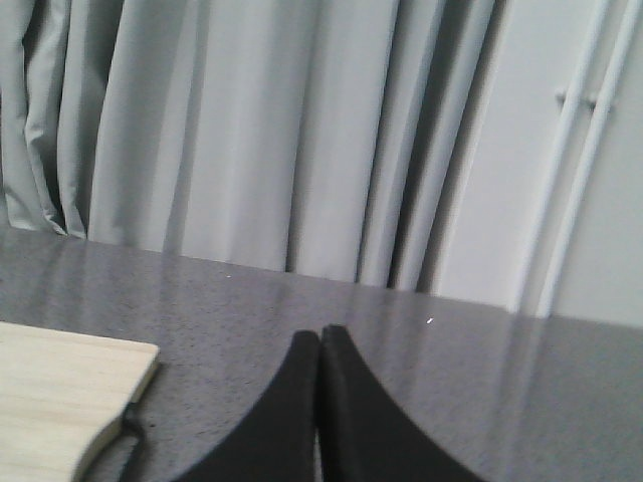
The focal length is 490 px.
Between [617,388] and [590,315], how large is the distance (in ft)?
0.827

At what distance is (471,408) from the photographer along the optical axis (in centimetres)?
45.5

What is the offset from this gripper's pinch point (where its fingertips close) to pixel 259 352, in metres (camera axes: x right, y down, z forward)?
(-0.064, 0.088, 0.363)

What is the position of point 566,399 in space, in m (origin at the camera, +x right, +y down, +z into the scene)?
(0.248, 0.174, 0.511)

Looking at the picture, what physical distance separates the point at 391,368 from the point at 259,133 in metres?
0.382

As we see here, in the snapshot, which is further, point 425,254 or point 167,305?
point 425,254

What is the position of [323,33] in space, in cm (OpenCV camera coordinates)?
(-0.3, -28.3, 71.0)

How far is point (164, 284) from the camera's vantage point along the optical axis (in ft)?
2.008

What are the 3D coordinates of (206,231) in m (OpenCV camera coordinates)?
(-0.184, 0.001, 0.762)

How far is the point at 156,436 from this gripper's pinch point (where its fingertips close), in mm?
267

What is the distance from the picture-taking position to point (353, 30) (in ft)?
2.297

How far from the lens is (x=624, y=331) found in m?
0.784

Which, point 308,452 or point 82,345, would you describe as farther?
point 82,345

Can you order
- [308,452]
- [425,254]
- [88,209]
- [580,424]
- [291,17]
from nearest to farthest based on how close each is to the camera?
[308,452]
[580,424]
[291,17]
[88,209]
[425,254]

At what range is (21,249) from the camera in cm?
63.3

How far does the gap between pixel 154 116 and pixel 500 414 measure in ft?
1.940

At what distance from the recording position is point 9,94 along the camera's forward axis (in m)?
0.662

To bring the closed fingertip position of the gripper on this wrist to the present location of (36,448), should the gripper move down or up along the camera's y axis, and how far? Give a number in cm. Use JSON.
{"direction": "down", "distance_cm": 9.0}

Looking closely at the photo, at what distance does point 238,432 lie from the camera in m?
0.073

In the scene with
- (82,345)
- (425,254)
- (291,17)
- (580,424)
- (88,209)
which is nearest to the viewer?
(82,345)

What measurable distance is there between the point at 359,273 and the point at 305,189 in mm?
159

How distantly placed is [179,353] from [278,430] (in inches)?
15.96

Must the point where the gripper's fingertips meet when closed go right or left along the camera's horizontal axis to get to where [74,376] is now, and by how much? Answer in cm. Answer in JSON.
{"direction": "left", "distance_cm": 17.9}

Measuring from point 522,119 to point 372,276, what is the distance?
324 millimetres

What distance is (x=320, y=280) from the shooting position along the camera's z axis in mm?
754

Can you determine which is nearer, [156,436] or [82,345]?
[156,436]

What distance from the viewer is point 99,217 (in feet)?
2.362
